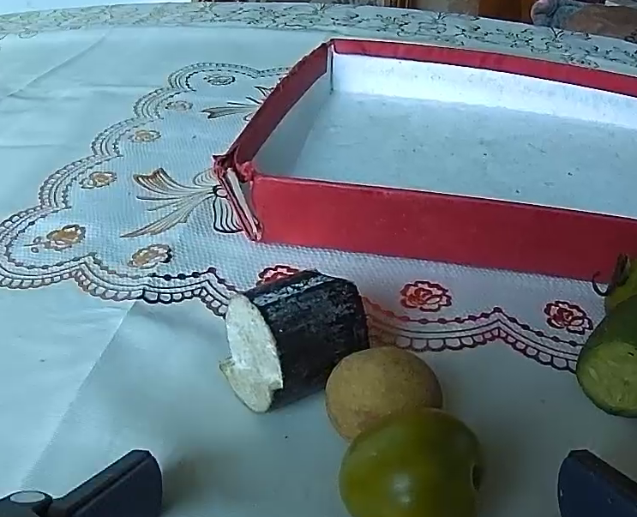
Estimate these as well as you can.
In this photo, of the surface at (135, 163) and the surface at (31, 392), the one closer to the camera is the surface at (31, 392).
A straight line from the surface at (570, 288) to the surface at (31, 392) would be 19.5 cm long.
The surface at (294, 445) and the surface at (453, 136) differ in depth, and the closer of them is the surface at (294, 445).
The front-to-back separation from the surface at (96, 509) back to the surface at (570, 288) is 12.8 cm.
The surface at (83, 395) lies at roughly 18.2 cm from the camera.
